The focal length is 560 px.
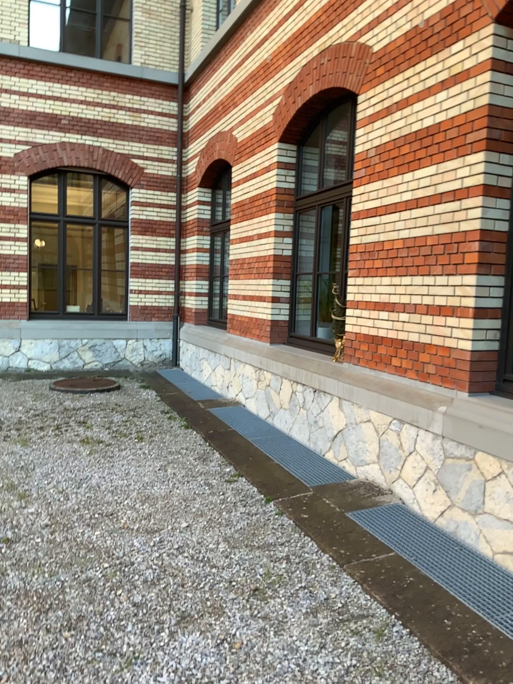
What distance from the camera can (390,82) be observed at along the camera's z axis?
4434 millimetres

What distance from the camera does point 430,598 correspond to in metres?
2.90

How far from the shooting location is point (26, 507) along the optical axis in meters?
3.92

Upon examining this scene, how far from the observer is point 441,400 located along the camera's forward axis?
12.7 ft

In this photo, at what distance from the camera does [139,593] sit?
2914 mm

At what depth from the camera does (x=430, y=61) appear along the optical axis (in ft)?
13.1

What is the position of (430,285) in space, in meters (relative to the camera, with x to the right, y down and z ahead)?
(1.24, -0.35, 4.01)

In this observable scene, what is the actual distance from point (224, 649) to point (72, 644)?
67 centimetres

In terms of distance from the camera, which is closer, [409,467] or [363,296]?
[409,467]

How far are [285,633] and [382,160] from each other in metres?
3.52

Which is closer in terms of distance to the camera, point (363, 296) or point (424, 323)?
point (424, 323)

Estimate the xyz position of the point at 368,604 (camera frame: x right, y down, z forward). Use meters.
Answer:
(0.58, 1.37, 2.87)

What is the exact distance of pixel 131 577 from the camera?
3.07m

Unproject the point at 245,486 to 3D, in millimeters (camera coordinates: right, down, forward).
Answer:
(-77, 1202, 4465)

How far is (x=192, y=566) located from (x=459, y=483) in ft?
5.80

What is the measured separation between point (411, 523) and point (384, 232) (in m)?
2.23

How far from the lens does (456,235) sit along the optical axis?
375 cm

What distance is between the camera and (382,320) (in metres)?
4.61

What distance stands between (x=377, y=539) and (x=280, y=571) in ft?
2.35

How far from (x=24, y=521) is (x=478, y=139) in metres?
3.84
